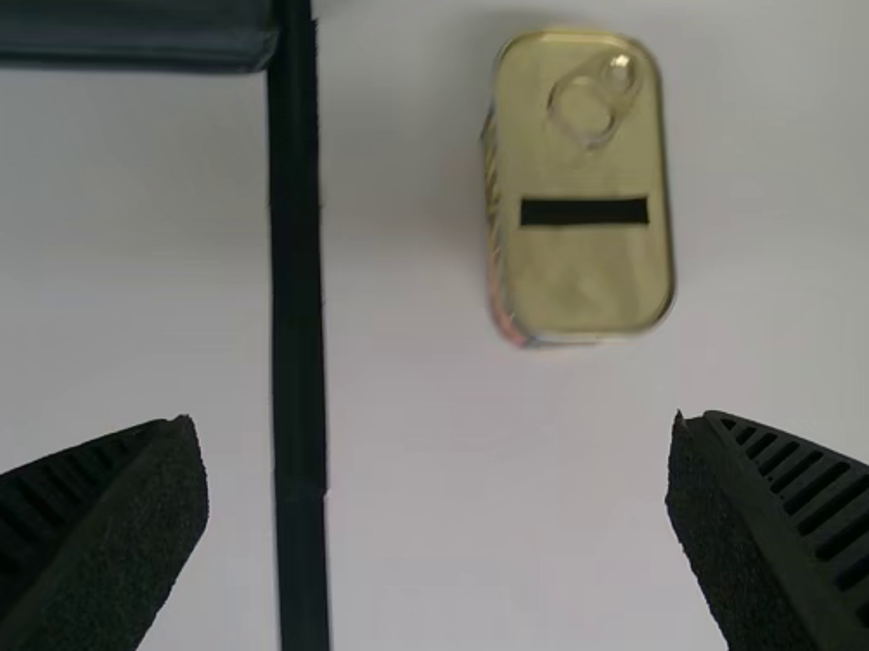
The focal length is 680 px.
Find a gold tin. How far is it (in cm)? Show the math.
Location: (580, 260)
Opposite edges: (569, 29), (584, 342)
Apparent span = √((584 - 569)² + (342 - 29)²) = 313 px
Real span ≈ 10.3 cm
Depth = focal length · real span / apparent span = 680 · 10.3 / 313 = 22.4 cm
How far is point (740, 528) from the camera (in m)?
0.087
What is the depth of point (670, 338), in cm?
26.5
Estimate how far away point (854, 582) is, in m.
0.076
